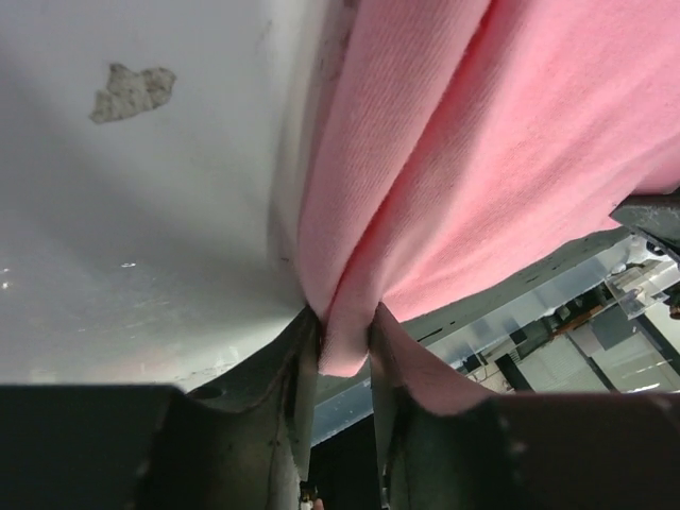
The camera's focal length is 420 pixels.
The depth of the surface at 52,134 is 51 mm.
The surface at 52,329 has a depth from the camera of 85 mm.
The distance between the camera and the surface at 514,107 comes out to 86 mm.
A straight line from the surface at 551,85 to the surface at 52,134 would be 91 mm long.
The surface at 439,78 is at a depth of 66 mm.
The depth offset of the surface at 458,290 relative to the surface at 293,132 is 99 mm.
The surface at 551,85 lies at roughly 88 mm from the camera.
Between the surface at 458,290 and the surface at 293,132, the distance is 119 mm.
